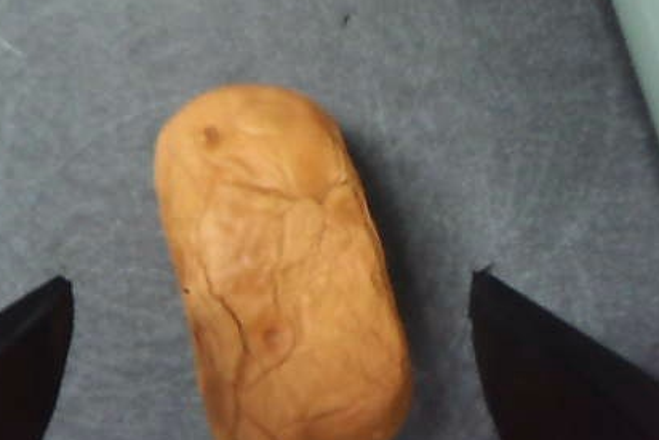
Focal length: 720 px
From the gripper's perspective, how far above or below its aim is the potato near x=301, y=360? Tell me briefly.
Should be 27 mm down.
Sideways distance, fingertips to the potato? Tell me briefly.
Should be 6 mm right.
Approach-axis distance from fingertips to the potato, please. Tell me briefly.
18 mm in the pointing direction.
